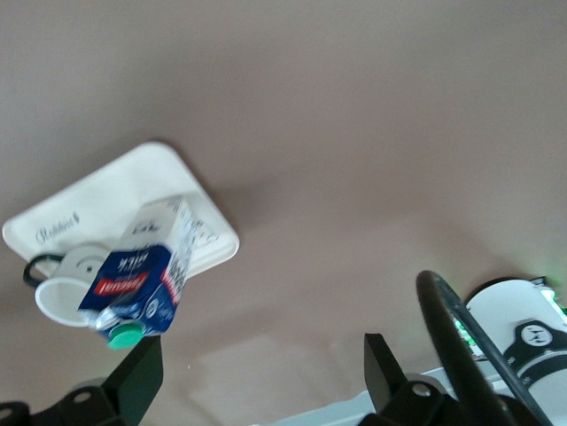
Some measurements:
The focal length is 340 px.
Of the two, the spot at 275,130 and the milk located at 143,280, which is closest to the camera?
The milk located at 143,280 is closer to the camera.
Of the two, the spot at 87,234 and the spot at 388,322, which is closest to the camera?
The spot at 87,234 is closer to the camera.
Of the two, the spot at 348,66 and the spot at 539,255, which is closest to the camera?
The spot at 348,66 is closer to the camera.
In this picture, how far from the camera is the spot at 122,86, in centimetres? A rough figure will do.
It's 42 cm away.
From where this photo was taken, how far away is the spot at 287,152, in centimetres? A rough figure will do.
I'd estimate 48 cm.
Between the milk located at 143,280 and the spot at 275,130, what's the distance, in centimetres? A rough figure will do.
Looks like 25 cm.
